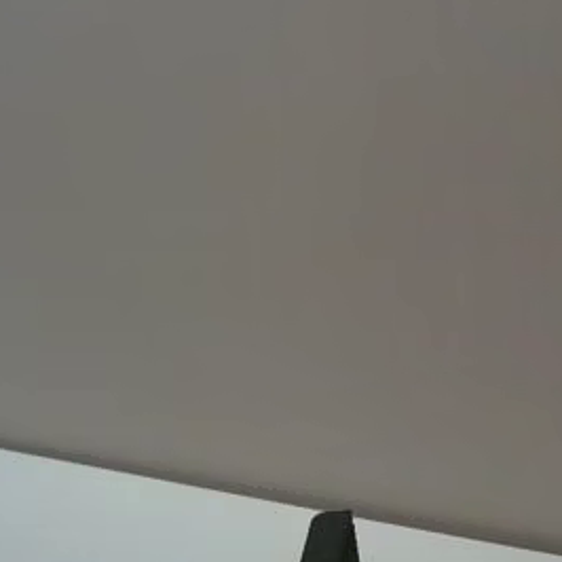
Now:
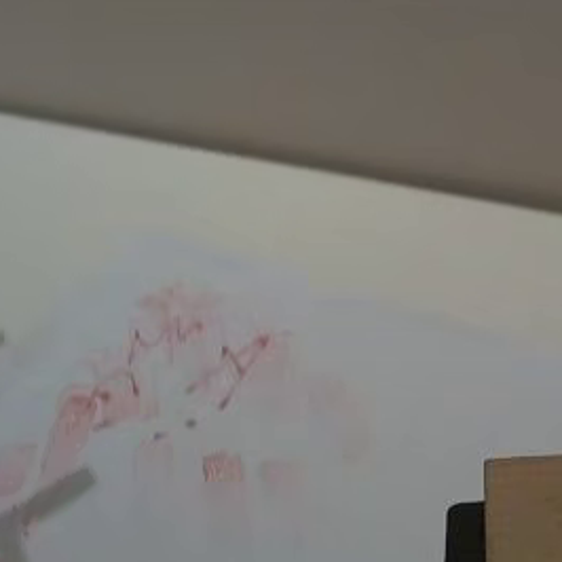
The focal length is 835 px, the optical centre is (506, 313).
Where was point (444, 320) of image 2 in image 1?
out of view
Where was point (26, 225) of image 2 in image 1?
out of view
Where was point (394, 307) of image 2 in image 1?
out of view
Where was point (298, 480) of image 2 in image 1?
out of view
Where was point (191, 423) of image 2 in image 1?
out of view
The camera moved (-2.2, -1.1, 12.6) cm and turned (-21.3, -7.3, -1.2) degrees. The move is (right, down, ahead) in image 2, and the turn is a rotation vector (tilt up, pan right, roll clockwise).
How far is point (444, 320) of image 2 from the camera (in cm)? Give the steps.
Same point in image 1: out of view, so can't triangulate
Estimated depth ≈ 32.1 cm
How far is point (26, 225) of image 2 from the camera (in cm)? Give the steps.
Same point in image 1: out of view, so can't triangulate
Estimated depth ≈ 36.4 cm
